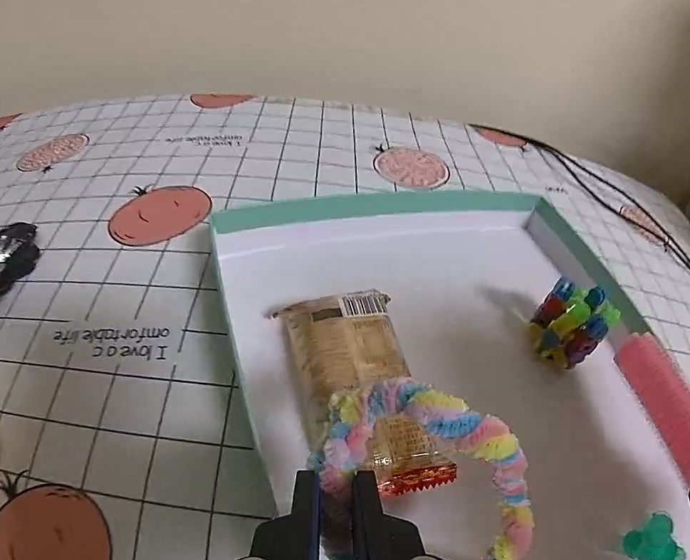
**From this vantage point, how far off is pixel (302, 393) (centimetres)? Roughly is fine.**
18 cm.

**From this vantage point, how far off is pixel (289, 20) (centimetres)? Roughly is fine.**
40 cm.

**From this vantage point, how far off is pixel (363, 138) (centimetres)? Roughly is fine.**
38 cm.

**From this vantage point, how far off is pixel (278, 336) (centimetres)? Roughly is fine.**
21 cm.

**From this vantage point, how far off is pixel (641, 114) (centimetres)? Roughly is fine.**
44 cm.

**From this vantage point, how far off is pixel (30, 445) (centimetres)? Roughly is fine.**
15 cm.

